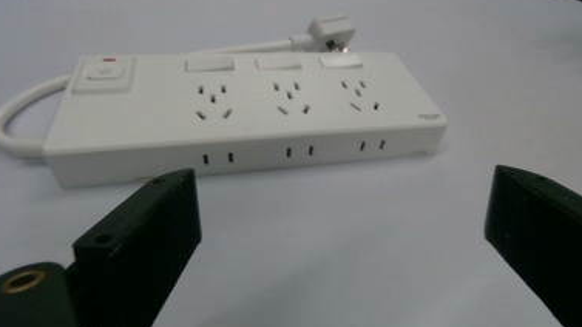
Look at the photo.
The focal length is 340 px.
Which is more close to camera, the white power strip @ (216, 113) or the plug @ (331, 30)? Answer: The white power strip
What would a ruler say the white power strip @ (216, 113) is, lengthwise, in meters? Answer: ~0.210m
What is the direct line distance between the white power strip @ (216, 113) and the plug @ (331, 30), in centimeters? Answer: ~12.4cm
